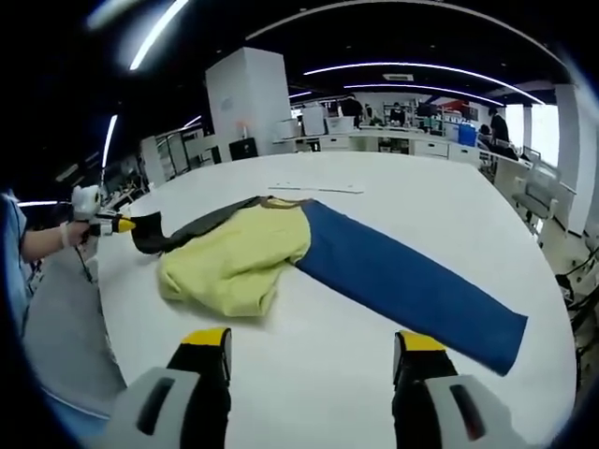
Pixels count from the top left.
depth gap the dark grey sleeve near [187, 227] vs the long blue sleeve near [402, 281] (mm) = 199
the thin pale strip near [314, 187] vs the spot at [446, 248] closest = spot at [446, 248]
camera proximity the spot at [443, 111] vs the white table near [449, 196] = white table near [449, 196]
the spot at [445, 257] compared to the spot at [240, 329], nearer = spot at [240, 329]
